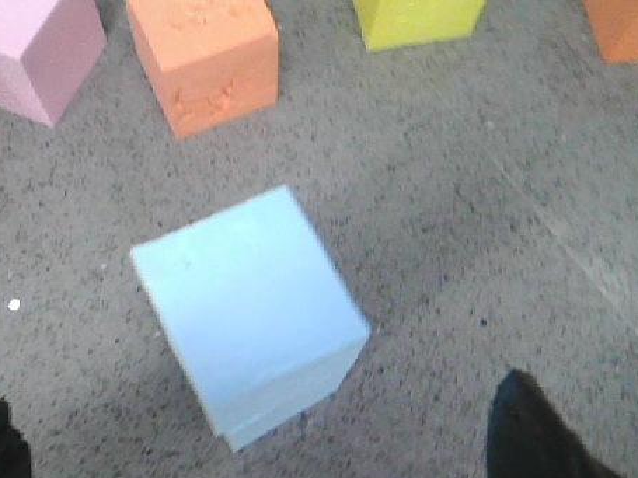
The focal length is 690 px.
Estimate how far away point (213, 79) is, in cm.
33.7
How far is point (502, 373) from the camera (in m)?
0.338
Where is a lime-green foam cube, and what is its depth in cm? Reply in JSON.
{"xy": [407, 27], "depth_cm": 38.3}
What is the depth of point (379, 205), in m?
0.365
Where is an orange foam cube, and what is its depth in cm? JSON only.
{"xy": [208, 52], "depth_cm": 31.8}
